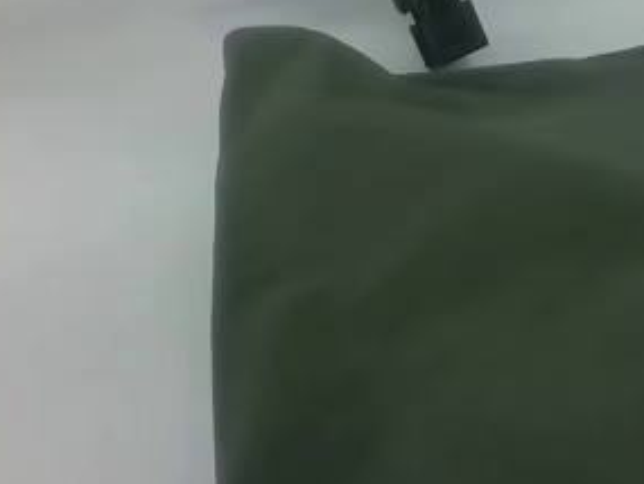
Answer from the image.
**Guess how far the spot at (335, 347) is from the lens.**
398 millimetres

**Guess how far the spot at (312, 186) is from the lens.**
468 millimetres

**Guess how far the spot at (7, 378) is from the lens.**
400 millimetres

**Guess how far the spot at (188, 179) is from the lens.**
488 millimetres

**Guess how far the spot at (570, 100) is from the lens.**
513 millimetres

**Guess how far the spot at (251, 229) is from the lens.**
448 millimetres

